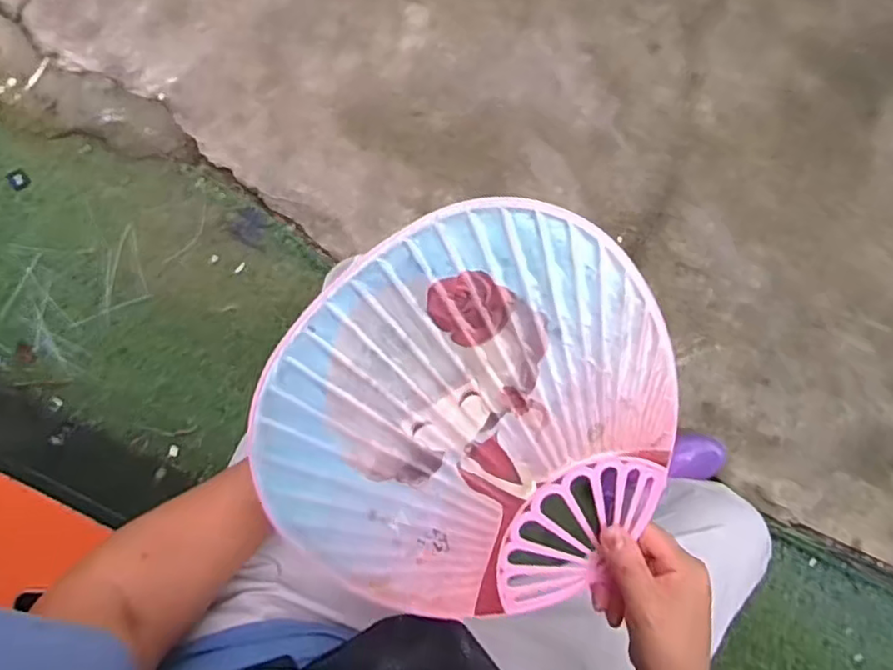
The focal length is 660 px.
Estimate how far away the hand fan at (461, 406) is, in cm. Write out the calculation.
Endpoints: (250, 406), (678, 406)
True size ≈ 25.9 cm
Size in pixels = 678 − 250 = 428 px
Distance = focal length × true size ÷ size in pixels = 660 × 25.9 ÷ 428 = 39.9 cm
